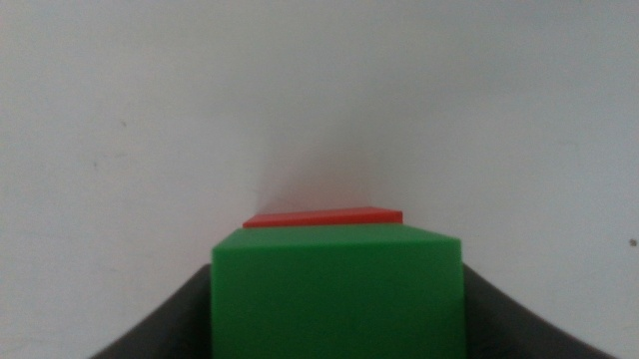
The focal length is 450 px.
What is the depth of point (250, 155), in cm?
18.8
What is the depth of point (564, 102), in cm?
19.9
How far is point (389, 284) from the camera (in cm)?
9.6
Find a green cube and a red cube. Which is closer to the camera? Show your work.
Green cube: pixel (337, 298), depth ≈ 9.4 cm
Red cube: pixel (324, 216), depth ≈ 17.8 cm
Compare the depths: 9.4 < 17.8
Closer to the camera: green cube
